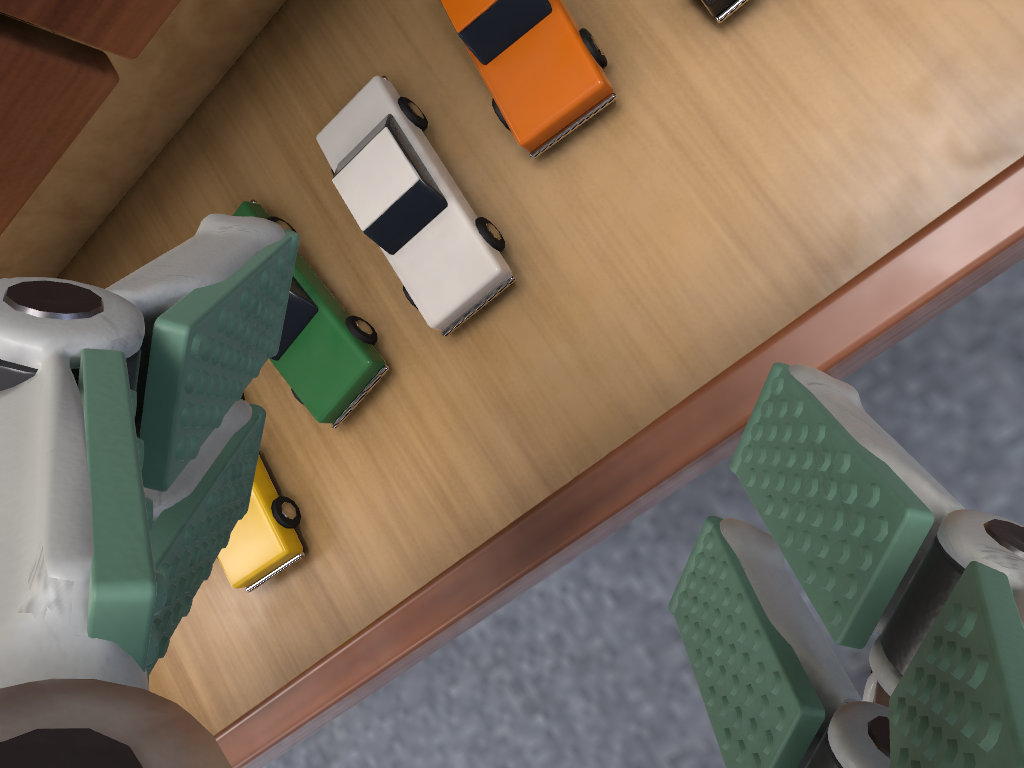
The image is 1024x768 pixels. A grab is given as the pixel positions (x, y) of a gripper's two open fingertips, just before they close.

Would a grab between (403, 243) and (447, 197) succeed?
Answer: No

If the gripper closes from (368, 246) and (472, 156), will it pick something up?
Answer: Yes

